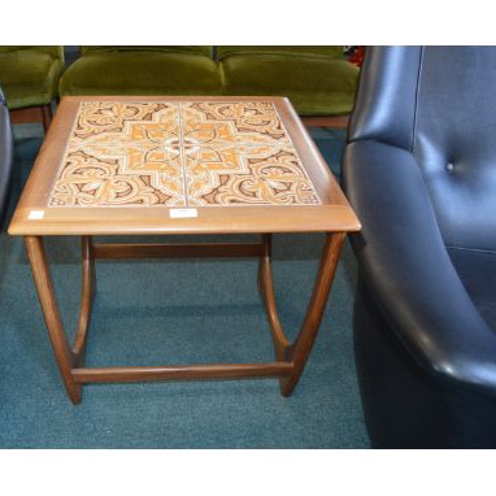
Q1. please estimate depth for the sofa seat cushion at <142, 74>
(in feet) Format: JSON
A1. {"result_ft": 8.0}

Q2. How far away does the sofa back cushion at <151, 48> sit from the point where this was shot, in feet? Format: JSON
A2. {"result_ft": 8.7}

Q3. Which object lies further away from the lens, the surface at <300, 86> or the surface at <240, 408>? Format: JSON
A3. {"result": "surface at <300, 86>"}

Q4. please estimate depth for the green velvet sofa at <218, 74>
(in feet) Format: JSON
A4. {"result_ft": 8.2}

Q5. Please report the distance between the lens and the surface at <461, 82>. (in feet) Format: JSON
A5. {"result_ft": 5.4}

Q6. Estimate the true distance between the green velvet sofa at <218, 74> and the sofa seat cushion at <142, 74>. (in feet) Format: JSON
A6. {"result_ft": 0.9}

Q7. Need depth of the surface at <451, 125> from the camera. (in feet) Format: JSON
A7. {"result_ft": 5.4}

